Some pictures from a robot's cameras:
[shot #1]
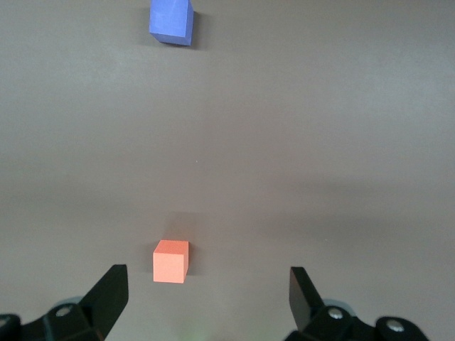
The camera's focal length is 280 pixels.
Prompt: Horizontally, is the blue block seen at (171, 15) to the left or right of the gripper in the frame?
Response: left

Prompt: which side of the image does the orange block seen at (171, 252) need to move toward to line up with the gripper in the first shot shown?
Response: right

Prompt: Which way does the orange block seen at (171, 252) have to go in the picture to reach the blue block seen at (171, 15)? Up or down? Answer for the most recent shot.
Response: up

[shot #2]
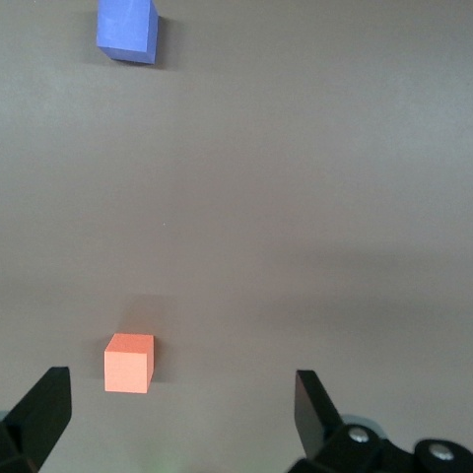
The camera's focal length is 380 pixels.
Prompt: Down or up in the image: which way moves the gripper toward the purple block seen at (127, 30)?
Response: up

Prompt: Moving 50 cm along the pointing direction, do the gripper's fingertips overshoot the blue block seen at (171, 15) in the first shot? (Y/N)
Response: Y

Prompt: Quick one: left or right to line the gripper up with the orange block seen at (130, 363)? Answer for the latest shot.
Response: left

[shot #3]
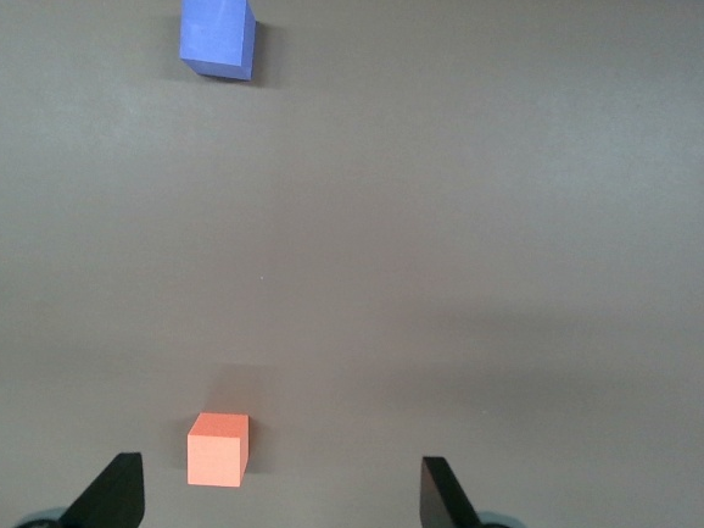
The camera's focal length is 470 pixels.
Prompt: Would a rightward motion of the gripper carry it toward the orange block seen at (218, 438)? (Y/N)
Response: N

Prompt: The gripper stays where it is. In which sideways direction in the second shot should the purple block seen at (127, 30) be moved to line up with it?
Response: right

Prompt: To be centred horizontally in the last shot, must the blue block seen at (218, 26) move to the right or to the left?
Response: right

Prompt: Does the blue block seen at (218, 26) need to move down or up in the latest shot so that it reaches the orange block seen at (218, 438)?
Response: down

